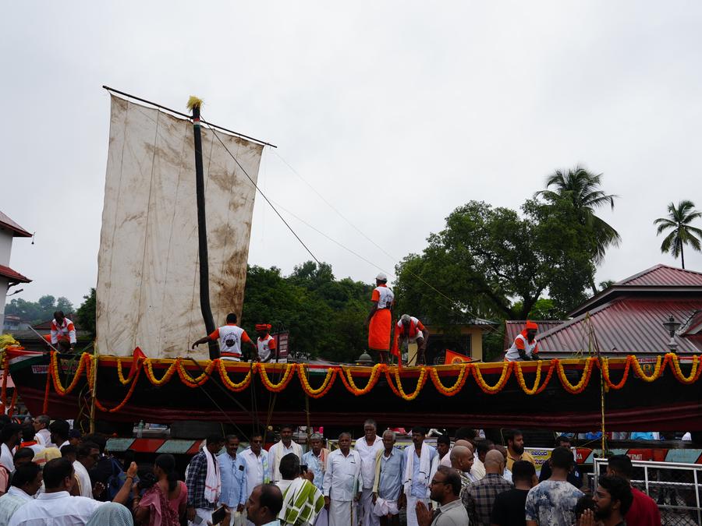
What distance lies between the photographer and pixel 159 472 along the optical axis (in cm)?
488

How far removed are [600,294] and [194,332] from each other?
1660 cm

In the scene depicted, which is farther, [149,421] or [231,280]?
[231,280]

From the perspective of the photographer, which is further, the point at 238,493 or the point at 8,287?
the point at 8,287

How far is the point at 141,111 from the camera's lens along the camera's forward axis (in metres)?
15.1

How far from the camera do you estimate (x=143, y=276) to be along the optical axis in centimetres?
1424

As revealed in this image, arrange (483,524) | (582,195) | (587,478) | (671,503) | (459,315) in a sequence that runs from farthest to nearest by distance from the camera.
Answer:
(582,195) > (459,315) > (587,478) > (671,503) > (483,524)

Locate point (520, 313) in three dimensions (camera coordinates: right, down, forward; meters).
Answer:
(8.48, 2.54, 29.72)

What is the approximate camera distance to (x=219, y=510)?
573 cm

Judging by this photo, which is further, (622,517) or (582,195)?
(582,195)

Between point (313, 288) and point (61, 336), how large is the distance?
4737 centimetres

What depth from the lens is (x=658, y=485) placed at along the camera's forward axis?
20.1 feet

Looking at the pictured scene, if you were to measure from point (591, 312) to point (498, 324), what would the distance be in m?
11.0

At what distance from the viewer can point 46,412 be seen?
11399 millimetres

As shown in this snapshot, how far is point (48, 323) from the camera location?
46.1 metres

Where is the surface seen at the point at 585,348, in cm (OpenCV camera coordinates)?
(738, 271, 1860)

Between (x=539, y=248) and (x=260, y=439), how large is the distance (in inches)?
901

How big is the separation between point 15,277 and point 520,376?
28.4 metres

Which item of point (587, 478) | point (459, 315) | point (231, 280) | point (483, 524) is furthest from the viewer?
point (459, 315)

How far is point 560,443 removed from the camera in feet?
26.2

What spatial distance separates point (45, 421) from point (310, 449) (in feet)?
11.5

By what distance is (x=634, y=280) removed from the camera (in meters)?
23.1

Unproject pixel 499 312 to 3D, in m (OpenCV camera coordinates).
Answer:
(7.55, 2.54, 30.27)
